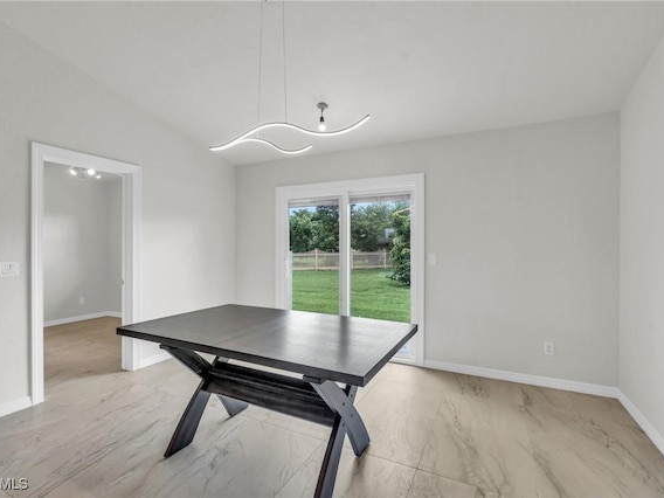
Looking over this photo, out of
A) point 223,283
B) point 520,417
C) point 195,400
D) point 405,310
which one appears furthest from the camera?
point 223,283

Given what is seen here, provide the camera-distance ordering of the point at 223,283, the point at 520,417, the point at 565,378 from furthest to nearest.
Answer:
the point at 223,283
the point at 565,378
the point at 520,417

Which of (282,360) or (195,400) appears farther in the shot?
(195,400)

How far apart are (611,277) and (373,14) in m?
2.85

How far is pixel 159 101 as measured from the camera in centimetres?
336

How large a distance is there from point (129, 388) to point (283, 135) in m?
2.96

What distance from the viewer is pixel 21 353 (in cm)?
263

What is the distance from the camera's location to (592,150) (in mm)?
3035

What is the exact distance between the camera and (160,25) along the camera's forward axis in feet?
7.90

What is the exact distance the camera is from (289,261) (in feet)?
14.8

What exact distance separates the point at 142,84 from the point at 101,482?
3114mm

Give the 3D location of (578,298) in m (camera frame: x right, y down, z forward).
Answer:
(2.16, 0.44, 3.09)

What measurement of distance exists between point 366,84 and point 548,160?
5.93ft

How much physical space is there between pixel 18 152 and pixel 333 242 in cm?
304

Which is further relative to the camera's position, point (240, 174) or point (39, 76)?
point (240, 174)

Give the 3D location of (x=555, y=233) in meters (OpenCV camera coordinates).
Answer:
(2.01, -0.14, 3.15)

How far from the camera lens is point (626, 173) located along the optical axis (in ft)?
9.30

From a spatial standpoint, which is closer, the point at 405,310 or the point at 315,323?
the point at 315,323

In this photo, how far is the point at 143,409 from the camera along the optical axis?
266 cm

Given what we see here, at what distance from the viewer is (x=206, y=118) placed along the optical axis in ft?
11.8

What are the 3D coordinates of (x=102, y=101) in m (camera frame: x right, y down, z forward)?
(-2.17, -1.39, 3.15)

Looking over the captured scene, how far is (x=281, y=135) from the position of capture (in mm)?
3837

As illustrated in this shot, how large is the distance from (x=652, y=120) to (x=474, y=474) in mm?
2549
